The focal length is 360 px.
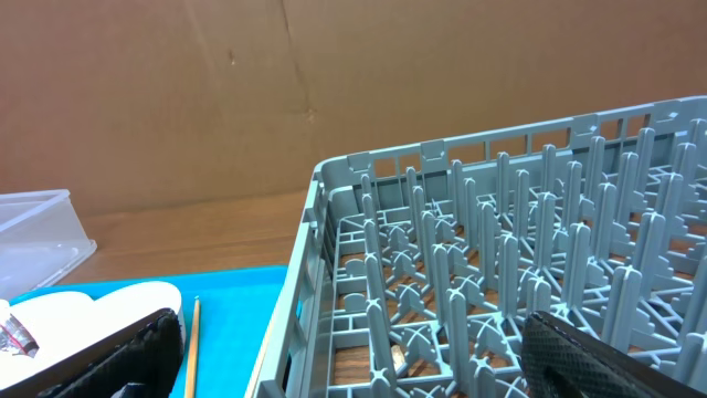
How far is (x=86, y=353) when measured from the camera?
0.223 ft

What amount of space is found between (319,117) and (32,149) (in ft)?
1.871

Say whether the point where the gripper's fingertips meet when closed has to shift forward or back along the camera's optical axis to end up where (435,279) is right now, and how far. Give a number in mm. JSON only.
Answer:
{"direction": "forward", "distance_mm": 188}

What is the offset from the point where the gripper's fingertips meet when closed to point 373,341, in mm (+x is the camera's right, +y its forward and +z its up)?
(16, 142, -60)

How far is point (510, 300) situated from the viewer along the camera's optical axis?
290 millimetres

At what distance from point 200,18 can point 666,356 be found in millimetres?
658

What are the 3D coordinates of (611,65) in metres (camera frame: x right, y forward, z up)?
(0.378, 0.513, 0.191)

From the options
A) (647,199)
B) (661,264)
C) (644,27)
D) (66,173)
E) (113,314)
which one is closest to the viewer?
(661,264)

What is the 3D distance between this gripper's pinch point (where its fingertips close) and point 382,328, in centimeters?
14.8

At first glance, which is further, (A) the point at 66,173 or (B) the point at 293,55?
(A) the point at 66,173

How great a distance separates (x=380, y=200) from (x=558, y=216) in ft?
0.710

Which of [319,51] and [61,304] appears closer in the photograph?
[61,304]

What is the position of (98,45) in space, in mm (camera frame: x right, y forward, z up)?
(-409, 577, 247)

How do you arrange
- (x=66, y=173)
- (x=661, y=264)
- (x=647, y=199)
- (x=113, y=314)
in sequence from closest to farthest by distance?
(x=661, y=264), (x=113, y=314), (x=647, y=199), (x=66, y=173)

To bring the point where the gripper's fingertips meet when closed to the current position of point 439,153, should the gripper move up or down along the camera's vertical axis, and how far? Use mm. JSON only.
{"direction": "up", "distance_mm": 92}

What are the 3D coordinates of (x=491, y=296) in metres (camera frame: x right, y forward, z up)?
(0.134, 0.341, -0.095)

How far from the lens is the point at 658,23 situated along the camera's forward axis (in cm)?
48.2

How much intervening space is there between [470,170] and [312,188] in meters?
0.206

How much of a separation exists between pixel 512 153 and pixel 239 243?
15.80 inches

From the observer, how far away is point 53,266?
0.515 meters

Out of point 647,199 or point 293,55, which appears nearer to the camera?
point 647,199

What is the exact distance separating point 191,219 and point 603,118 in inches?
24.95

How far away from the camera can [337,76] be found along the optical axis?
56.0cm

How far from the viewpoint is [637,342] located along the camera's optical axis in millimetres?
260

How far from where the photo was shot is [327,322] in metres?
0.311

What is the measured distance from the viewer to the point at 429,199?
48.4 centimetres

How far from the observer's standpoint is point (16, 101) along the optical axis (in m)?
0.640
